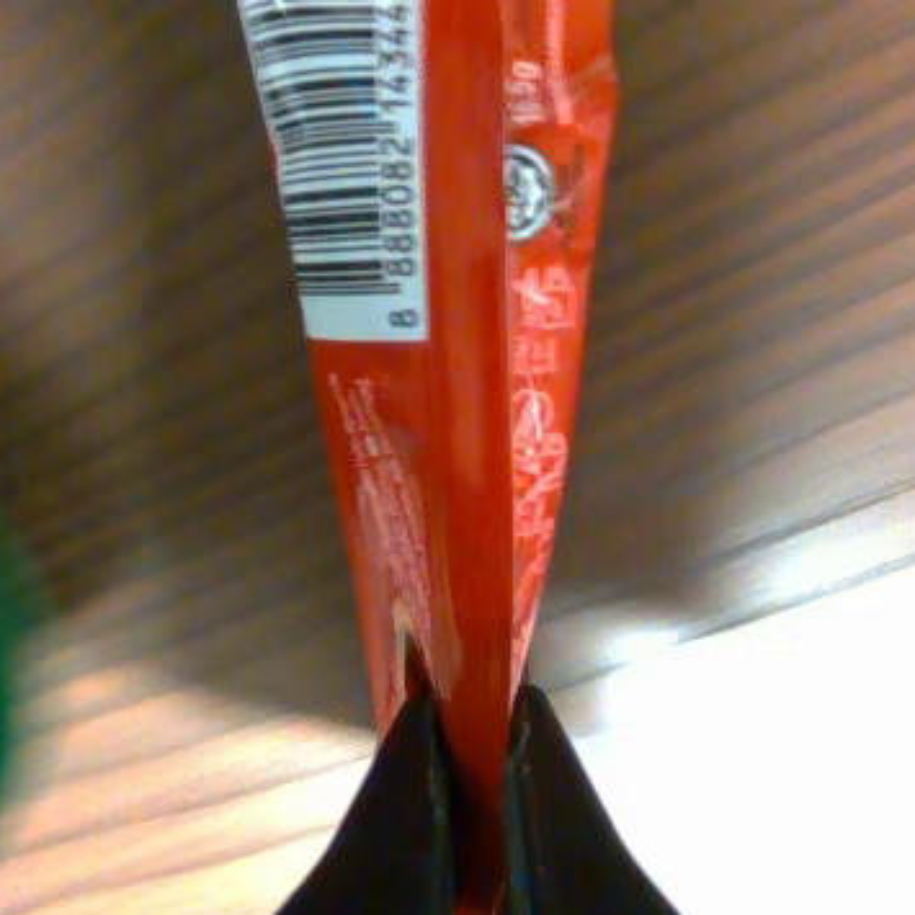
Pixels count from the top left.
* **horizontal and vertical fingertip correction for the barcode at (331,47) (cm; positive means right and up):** (-1.1, +7.4)
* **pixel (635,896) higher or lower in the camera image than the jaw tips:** lower
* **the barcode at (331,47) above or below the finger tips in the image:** above
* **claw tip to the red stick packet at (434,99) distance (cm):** 7.0
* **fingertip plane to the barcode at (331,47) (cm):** 0.6
